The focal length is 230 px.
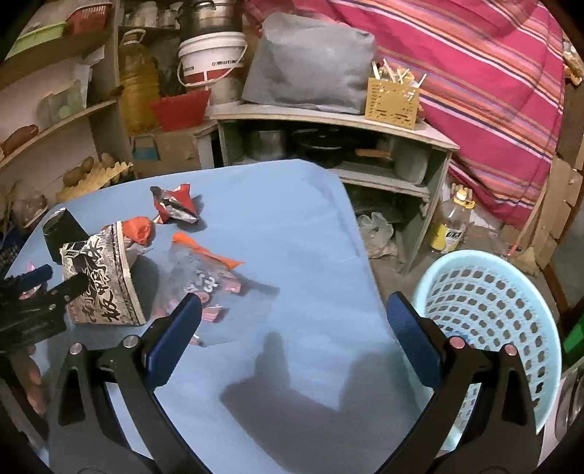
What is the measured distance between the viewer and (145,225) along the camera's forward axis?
0.265 metres

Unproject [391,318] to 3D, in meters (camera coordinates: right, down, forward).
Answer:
(0.051, 0.044, 0.100)

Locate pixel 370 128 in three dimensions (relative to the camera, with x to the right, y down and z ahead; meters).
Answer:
(0.214, -0.281, 0.540)

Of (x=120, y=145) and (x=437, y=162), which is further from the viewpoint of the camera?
(x=120, y=145)

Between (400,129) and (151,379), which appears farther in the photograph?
(400,129)

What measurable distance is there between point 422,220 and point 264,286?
0.686 meters

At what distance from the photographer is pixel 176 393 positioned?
12.1cm

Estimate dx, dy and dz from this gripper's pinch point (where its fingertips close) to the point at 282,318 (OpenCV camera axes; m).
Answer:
(-0.009, 0.036, 0.050)

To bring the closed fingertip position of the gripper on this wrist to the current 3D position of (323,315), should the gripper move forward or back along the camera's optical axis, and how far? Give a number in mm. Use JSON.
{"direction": "forward", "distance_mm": 52}

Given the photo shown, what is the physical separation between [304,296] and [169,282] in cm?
14.0

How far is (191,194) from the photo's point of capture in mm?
340

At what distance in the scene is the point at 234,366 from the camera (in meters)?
0.145

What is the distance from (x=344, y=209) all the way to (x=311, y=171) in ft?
0.328

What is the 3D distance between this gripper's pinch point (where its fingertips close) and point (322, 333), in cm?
6.4

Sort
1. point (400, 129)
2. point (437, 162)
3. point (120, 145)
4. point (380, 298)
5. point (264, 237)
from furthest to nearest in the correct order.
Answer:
1. point (120, 145)
2. point (437, 162)
3. point (400, 129)
4. point (264, 237)
5. point (380, 298)

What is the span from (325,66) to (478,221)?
1.239 meters

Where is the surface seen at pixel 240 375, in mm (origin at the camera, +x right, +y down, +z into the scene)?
(-38, 106, 140)

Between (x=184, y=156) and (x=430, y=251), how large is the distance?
1068mm

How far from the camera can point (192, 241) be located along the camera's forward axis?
0.184 meters

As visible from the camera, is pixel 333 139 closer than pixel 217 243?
No

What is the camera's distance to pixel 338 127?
72.3 centimetres

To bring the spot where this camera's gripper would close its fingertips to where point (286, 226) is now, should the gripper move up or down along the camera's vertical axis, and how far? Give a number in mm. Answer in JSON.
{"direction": "up", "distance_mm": 43}

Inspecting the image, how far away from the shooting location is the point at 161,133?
0.611m

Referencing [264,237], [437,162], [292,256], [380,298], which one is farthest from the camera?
[437,162]

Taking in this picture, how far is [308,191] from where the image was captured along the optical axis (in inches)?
13.41

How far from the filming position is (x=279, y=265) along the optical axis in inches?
8.96

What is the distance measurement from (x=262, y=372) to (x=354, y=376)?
0.068 metres
